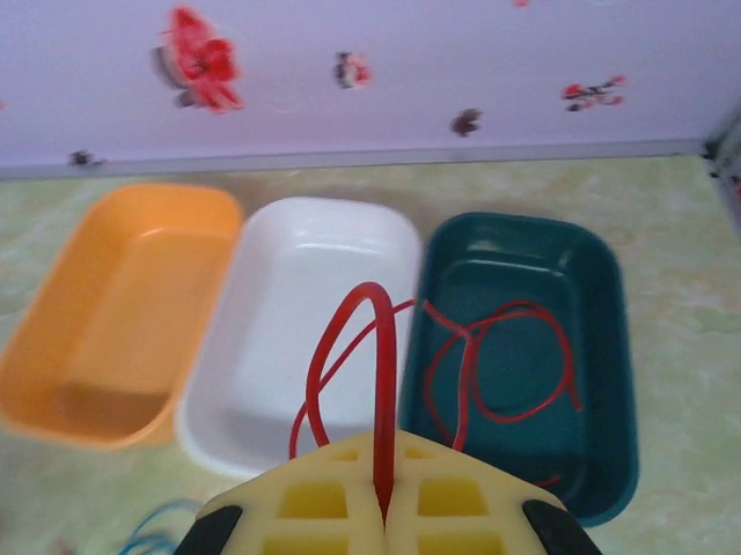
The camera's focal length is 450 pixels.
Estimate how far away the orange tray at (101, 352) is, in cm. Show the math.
Real size: about 24.4 cm
Edges: (72, 442), (156, 184)
Size in the image = sqrt((156 - 72)^2 + (442 - 184)^2) = 271 px
Depth = focal length * real size / size in the image = 450 * 24.4 / 271 = 40.5 cm
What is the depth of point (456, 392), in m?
0.393
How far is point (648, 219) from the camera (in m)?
0.475
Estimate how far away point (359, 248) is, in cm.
46.3
